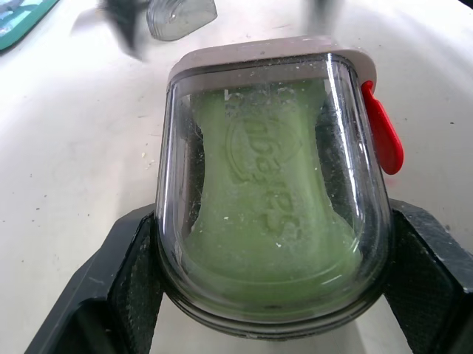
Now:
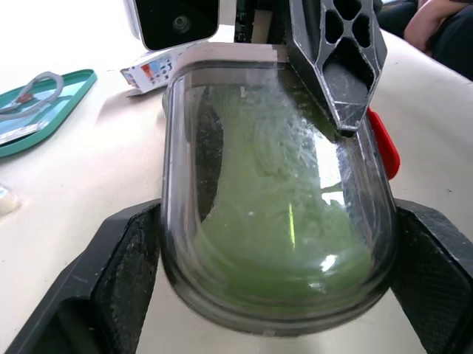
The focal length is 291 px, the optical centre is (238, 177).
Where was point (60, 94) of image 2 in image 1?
[23, 3]
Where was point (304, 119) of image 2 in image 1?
moved
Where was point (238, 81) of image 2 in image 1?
moved
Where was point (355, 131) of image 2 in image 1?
moved
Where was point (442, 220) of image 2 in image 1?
on the gripper
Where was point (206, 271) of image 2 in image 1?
moved
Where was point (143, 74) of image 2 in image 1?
out of view
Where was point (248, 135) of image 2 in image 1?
moved
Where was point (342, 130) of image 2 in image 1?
moved
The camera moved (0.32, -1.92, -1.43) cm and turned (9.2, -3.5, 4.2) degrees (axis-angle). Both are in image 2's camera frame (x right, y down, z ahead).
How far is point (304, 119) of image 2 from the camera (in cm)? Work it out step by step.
Match in image 1: it moved, so can't triangulate
Depth by eye: about 8.2 cm
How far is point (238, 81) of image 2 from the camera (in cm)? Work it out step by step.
Match in image 1: it moved, so can't triangulate
Depth by eye: about 8.8 cm
